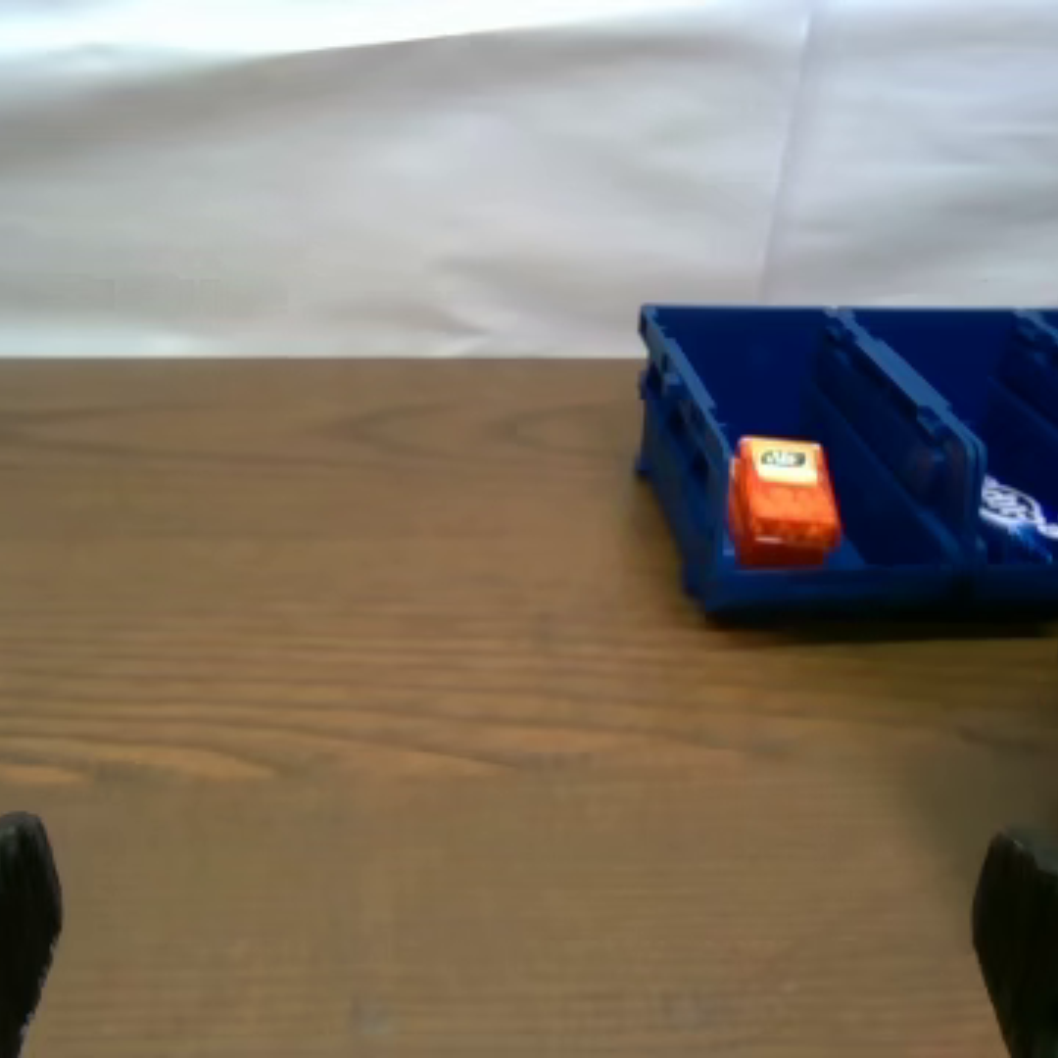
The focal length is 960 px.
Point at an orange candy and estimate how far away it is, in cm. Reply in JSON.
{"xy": [783, 501], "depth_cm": 38.4}
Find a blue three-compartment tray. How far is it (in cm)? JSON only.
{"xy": [997, 386], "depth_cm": 48.7}
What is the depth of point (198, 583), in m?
0.41
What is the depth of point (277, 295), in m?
0.57
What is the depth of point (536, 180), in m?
0.55
